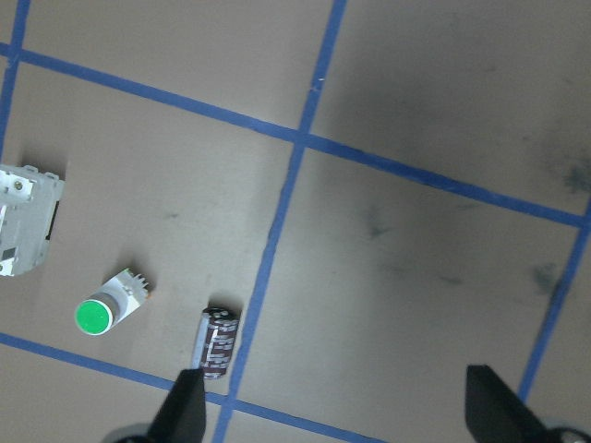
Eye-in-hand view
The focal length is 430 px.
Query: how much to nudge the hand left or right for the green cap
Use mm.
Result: 169 millimetres to the left
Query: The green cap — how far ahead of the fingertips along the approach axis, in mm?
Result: About 164 millimetres
